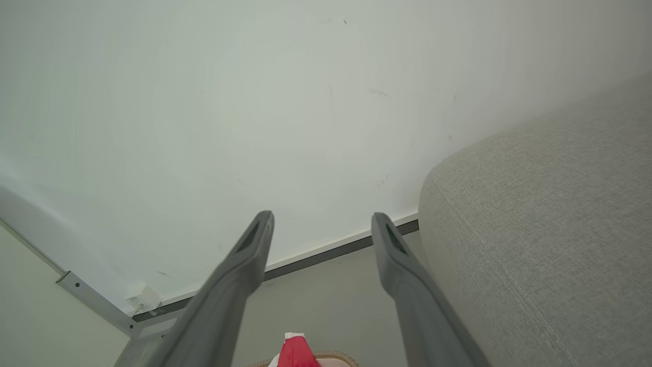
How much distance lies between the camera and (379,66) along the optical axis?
55.7cm

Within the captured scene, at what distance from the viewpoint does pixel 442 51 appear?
1.766ft

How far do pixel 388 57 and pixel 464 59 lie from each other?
17.4 centimetres

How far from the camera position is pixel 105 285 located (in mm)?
953

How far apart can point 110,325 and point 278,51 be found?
99.7cm

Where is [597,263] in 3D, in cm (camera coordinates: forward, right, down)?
(18.5, 22.0, 4.9)

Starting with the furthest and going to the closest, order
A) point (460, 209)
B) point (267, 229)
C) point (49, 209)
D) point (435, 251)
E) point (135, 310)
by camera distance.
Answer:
point (135, 310) > point (49, 209) > point (435, 251) > point (460, 209) > point (267, 229)

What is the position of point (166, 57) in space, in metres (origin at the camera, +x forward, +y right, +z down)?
(0.550, -0.357, -0.331)

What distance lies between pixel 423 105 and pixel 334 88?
8.68 inches

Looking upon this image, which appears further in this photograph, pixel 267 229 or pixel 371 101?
pixel 371 101

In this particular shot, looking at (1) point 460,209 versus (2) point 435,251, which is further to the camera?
(2) point 435,251

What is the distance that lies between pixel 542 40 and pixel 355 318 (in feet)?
2.60

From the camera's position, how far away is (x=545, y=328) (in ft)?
0.62

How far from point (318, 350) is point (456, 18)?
32.51 inches

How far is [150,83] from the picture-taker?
1.901ft

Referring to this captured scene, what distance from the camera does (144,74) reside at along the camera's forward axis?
0.57m

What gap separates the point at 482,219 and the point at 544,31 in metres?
0.54

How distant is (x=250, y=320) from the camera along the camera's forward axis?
2.623 ft

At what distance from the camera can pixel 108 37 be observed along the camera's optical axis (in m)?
0.53

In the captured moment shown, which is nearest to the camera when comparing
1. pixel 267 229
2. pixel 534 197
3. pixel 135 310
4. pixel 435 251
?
pixel 267 229

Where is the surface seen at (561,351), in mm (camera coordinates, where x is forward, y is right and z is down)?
(174, 180, 113)

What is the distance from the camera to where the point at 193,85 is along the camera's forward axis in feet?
1.91
